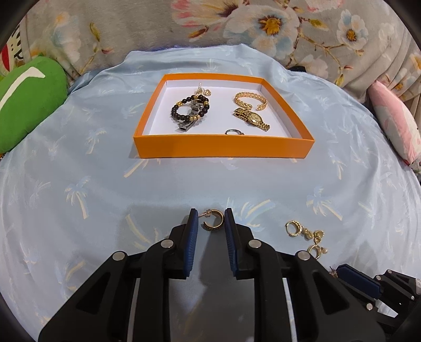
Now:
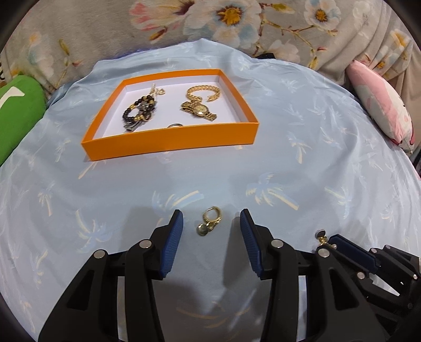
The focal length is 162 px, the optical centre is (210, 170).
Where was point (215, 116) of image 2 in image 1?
[268, 126]
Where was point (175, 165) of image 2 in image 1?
[242, 172]
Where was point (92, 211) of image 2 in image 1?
[151, 218]
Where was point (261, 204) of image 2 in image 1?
[317, 214]
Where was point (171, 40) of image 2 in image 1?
[210, 40]
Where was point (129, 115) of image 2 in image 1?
[178, 112]
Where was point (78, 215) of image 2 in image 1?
[129, 221]
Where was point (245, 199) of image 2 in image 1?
[306, 209]
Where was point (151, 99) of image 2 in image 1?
[205, 100]
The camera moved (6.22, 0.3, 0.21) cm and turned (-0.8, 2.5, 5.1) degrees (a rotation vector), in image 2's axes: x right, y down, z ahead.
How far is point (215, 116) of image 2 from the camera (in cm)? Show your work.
Match in image 1: (268, 126)
Lens distortion: too large to triangulate
Estimated depth ≈ 21.9 cm
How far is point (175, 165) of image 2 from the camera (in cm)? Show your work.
Match in image 1: (242, 172)
Lens distortion: small
Without the rotation = (242, 172) rotated by (0.8, -2.5, -5.1) degrees = (235, 167)
Disparity in x = 235 − 175 = 60 px
Pixels from centre = 235 − 210 = 25 px
Depth = (focal length × move right − pixels from centre × move ahead) / disparity = (162 × 6.22 − 25 × 0.21) / 60 = (1007.64 − 5.25) / 60 = 1002.39 / 60 = 16.7 cm
